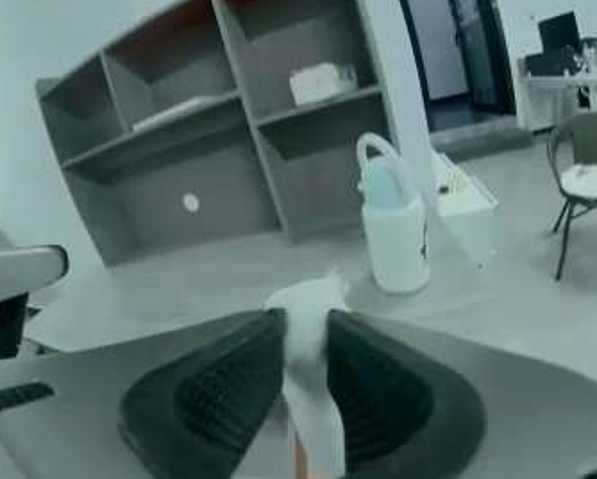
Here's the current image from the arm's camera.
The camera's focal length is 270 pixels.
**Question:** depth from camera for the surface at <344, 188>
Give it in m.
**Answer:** 0.617 meters

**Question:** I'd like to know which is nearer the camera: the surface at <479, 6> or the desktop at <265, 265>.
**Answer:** the desktop at <265, 265>

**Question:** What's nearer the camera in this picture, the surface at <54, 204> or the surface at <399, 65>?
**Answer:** the surface at <399, 65>

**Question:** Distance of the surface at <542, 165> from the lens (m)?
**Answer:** 1.856 meters

